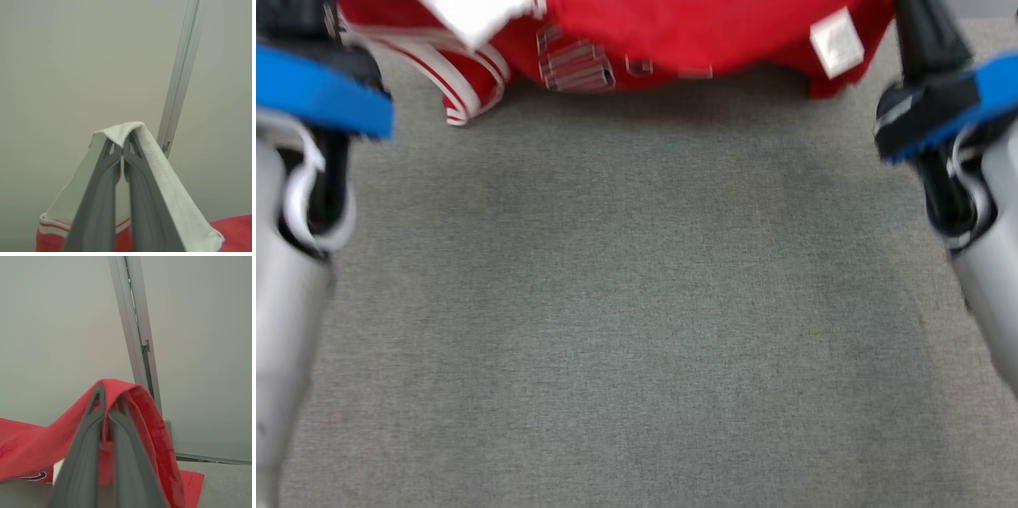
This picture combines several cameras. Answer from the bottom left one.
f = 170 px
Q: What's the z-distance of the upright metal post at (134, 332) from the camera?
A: 46.2 centimeters
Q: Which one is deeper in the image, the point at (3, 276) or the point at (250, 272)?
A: the point at (3, 276)
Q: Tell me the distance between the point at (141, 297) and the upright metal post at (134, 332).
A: 8.7 centimeters
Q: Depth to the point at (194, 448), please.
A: 61.6 centimeters
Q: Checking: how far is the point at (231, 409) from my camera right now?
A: 51.2 centimeters
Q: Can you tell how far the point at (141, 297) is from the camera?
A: 41.7 centimeters
